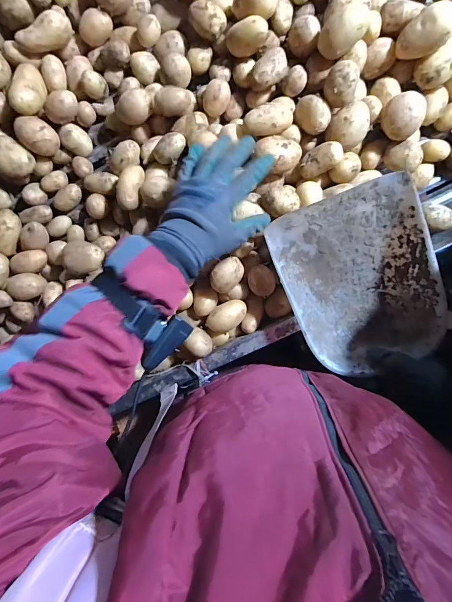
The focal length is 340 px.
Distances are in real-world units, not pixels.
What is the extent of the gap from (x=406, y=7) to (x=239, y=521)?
0.610 m

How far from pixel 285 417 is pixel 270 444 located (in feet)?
0.152

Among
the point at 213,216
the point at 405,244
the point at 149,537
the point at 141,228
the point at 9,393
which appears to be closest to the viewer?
the point at 149,537

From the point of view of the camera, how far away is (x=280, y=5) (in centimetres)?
45.8

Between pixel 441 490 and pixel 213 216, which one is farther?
pixel 213 216

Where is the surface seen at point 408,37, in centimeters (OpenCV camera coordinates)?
(23.5, -33.9, 44.2)

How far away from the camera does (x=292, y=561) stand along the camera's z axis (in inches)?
7.21

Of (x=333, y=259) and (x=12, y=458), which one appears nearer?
(x=12, y=458)

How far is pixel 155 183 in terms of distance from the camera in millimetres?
471

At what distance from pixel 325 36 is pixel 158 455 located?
1.696 ft

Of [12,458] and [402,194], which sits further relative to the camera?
[402,194]

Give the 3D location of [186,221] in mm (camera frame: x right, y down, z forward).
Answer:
(-46, -93, 405)

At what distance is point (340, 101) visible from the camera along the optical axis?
450 millimetres

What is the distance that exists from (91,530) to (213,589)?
0.107 m

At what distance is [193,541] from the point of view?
192 millimetres

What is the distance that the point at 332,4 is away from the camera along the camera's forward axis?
44.5 cm

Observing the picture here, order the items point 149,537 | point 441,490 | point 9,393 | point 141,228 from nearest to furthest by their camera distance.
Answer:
point 149,537 → point 441,490 → point 9,393 → point 141,228

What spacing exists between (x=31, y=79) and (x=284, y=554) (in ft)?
1.997

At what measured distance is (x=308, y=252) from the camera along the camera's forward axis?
479 millimetres

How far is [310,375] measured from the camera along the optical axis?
45.8 cm

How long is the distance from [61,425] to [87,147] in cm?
42.8

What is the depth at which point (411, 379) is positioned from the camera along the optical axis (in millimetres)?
441

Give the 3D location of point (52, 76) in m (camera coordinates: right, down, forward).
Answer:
(-0.245, -0.318, 0.485)
